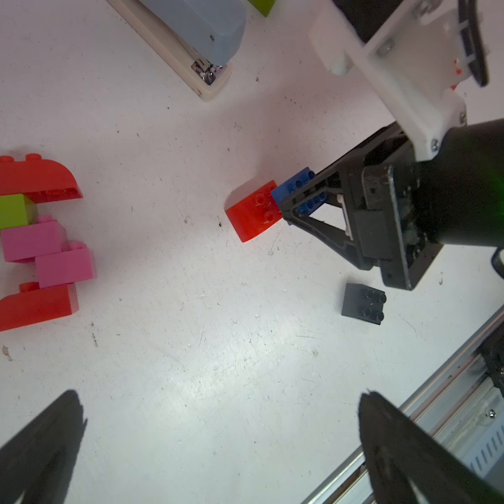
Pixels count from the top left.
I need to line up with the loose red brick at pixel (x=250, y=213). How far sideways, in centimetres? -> right 3.0 centimetres
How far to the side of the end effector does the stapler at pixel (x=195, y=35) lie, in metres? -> left 0.015 metres
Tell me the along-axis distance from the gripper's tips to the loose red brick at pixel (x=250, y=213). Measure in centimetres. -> 16.9 centimetres
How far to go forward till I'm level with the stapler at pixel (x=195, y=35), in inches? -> 7.2 inches
